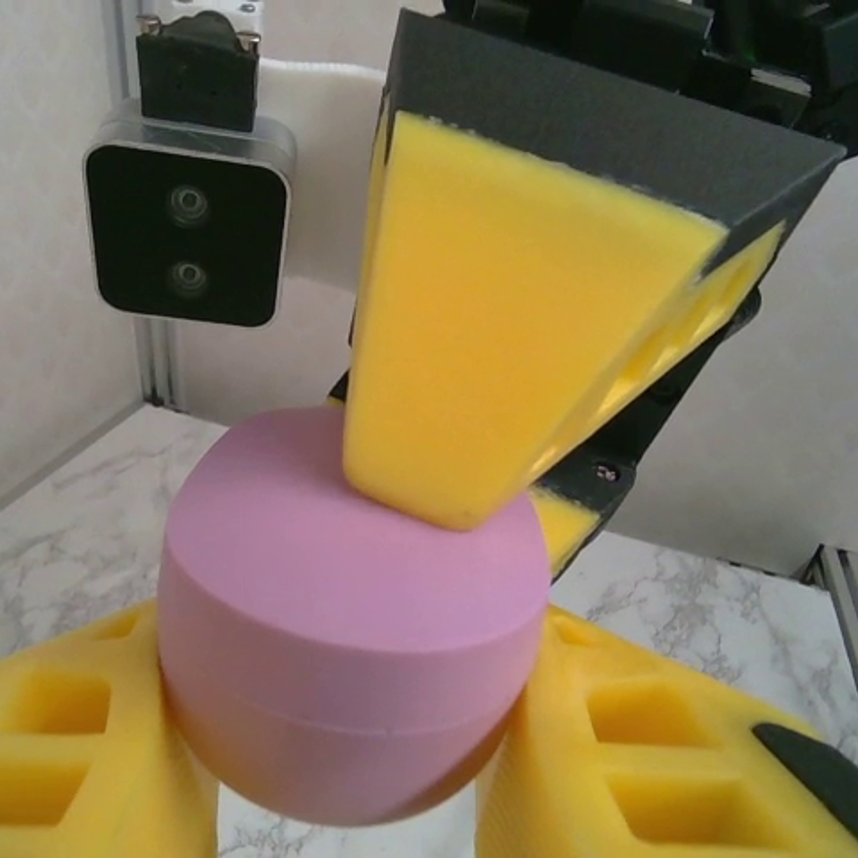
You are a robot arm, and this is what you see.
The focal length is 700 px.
**Question:** How wide do my fingers need to spread to hold the glossy pink clamshell charging case (cm)? Leave out the unit.
**Answer:** 3.6

